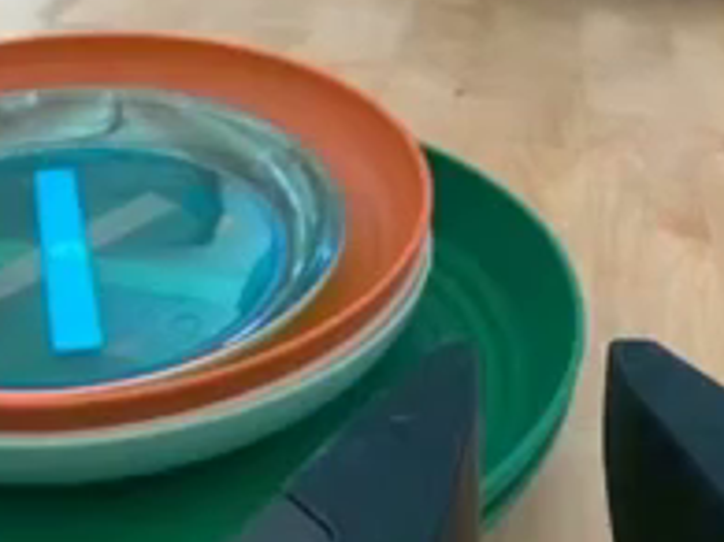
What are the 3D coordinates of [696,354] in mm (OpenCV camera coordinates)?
(109, 27, 390)

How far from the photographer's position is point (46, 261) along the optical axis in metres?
0.35

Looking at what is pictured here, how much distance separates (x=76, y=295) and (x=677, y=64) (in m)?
0.38

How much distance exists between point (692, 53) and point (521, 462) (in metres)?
0.40

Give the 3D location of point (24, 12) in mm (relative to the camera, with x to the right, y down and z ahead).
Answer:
(-172, -132, 617)

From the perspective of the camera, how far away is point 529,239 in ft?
1.20

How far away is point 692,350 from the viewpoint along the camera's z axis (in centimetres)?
39.2

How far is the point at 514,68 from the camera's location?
0.59 m

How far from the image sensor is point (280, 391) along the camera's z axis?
0.28 metres

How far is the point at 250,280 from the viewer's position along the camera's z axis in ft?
1.13

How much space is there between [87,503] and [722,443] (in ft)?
0.76

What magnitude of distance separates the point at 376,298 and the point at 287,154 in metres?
0.10

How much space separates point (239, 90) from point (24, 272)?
10.1 cm

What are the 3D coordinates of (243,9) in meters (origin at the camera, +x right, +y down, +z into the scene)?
(-0.063, -0.140, 0.638)

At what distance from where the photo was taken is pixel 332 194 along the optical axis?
362 mm

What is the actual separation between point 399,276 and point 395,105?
0.804 feet

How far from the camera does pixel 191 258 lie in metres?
0.36

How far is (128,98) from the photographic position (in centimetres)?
41.0
